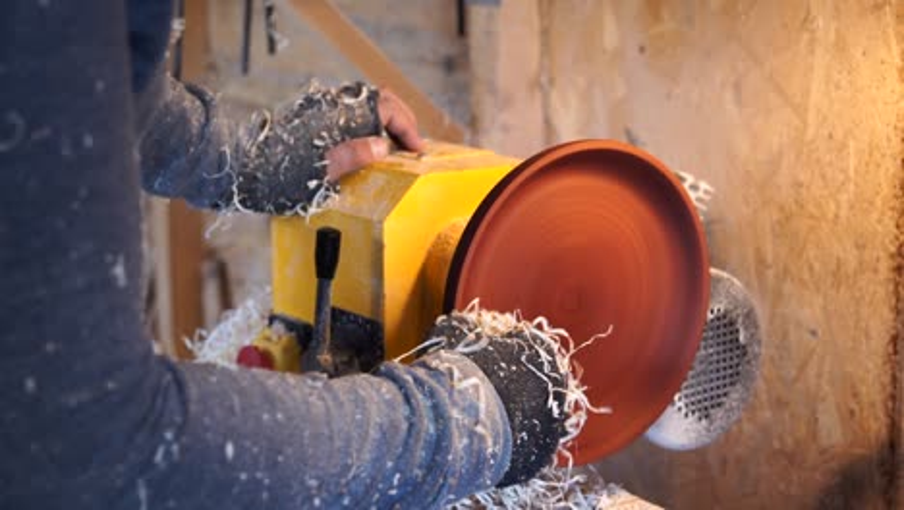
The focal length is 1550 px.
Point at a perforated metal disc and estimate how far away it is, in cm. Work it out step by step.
Position in the image: (715, 371)
Endpoints: (686, 449), (744, 288)
Size in pixels = √((744 − 686)² + (449 − 288)²) = 171 px
Real size ≈ 18.2 cm
Depth = focal length × real size / size in pixels = 1550 × 18.2 / 171 = 165.0 cm
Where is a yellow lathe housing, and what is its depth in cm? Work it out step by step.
Position in the image: (387, 242)
Endpoints: (269, 350), (493, 153)
Size in pixels = √((493 − 269)² + (350 − 153)²) = 298 px
Real size ≈ 29.6 cm
Depth = focal length × real size / size in pixels = 1550 × 29.6 / 298 = 154.0 cm
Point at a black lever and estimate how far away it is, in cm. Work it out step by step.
Position in the image: (325, 296)
Endpoints: (321, 369), (327, 226)
Size in pixels = √((327 − 321)² + (369 − 226)²) = 143 px
Real size ≈ 13.7 cm
Depth = focal length × real size / size in pixels = 1550 × 13.7 / 143 = 148.5 cm
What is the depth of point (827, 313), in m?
1.70
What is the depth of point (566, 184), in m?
1.51
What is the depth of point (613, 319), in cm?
155.1
